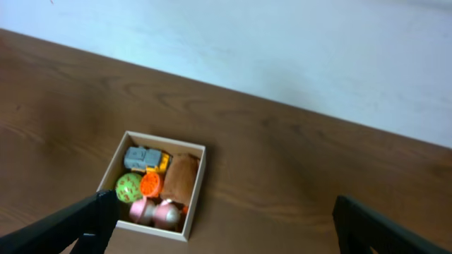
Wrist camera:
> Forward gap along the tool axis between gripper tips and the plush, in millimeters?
342
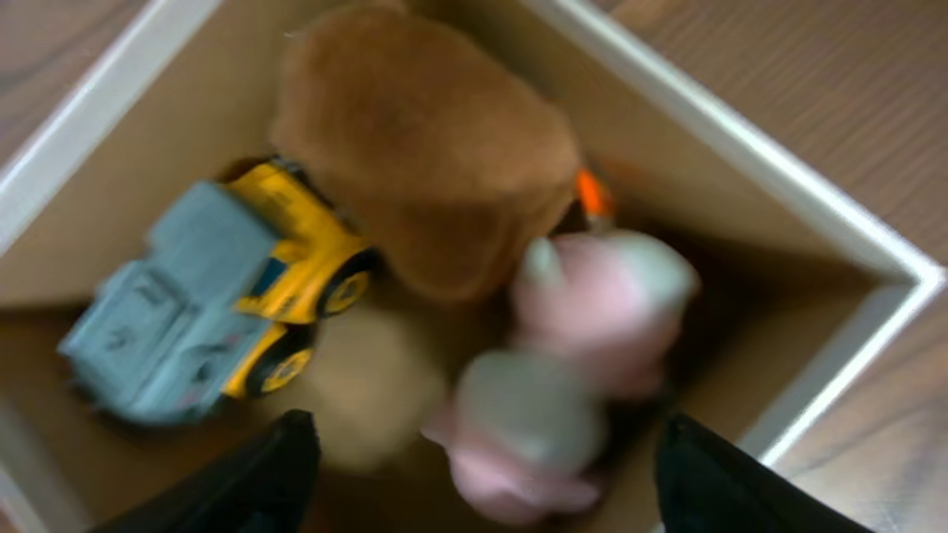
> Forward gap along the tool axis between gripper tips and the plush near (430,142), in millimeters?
68
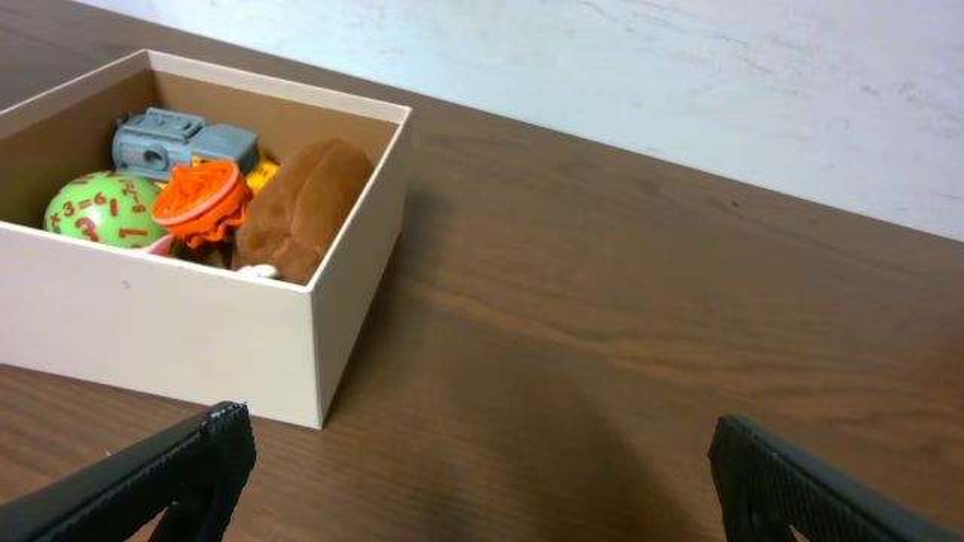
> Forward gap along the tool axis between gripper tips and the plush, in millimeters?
184
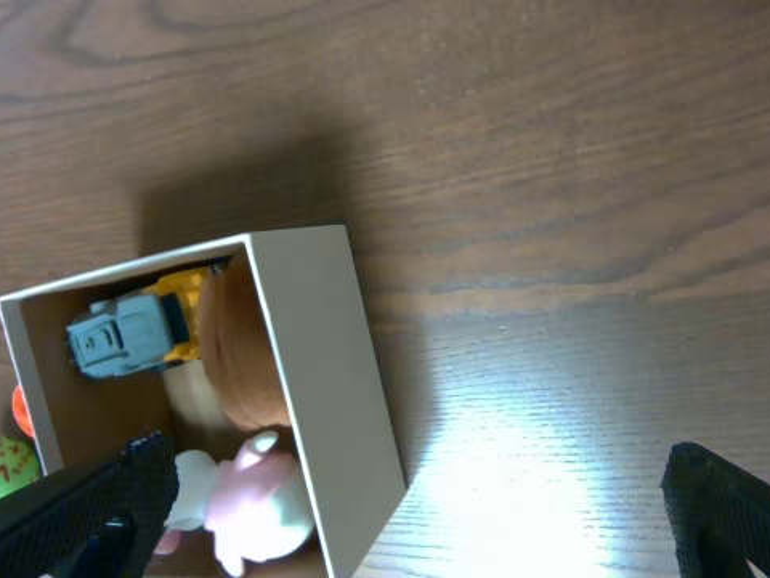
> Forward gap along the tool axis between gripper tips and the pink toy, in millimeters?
150
